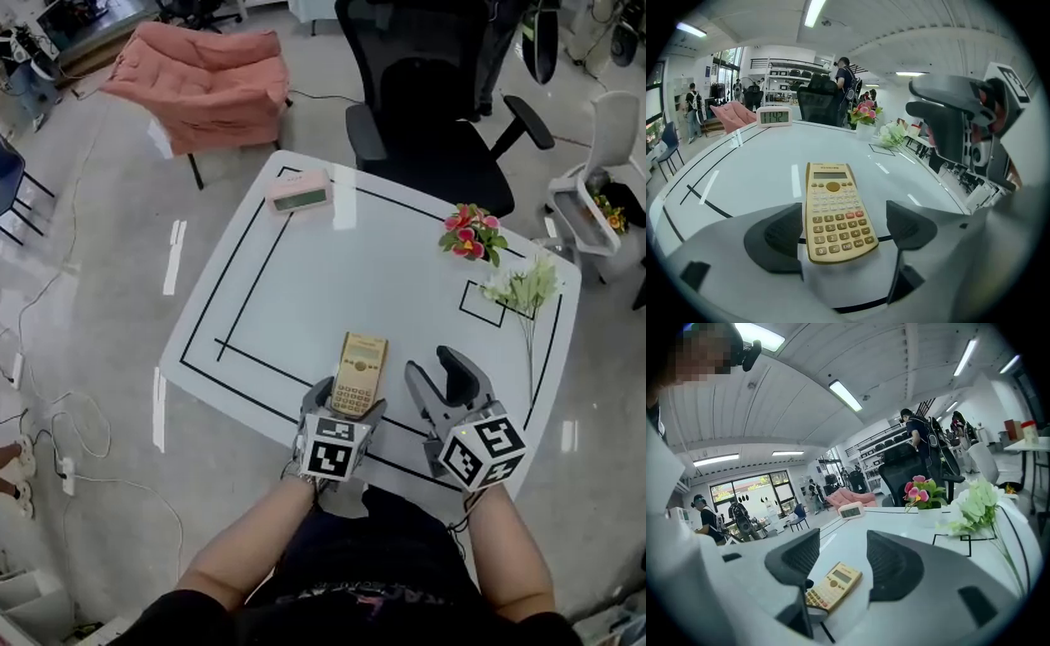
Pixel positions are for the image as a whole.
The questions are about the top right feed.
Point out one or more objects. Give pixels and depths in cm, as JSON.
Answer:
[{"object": "calculator", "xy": [836, 211], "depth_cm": 10.4}]

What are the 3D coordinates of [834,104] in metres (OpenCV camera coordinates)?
(-0.149, -0.617, 0.986)

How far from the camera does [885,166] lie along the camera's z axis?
0.829 ft

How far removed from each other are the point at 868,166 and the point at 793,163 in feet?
0.563

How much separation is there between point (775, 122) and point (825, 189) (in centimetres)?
35.5

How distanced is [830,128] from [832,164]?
0.304 metres

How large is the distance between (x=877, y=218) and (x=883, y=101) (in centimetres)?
579.9

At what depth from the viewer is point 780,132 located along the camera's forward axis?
28.8 centimetres

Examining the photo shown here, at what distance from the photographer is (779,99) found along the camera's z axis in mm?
2410

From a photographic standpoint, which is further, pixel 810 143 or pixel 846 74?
pixel 846 74

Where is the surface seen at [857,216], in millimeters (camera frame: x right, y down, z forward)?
(12, 69, 103)

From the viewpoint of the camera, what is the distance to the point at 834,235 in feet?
0.262

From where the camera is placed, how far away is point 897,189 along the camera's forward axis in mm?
184

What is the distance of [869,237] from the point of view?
8.5 cm

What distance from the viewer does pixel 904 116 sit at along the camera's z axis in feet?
13.682

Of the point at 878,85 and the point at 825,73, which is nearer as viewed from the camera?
the point at 825,73

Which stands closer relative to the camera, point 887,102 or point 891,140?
point 891,140

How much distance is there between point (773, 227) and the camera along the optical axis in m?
0.040
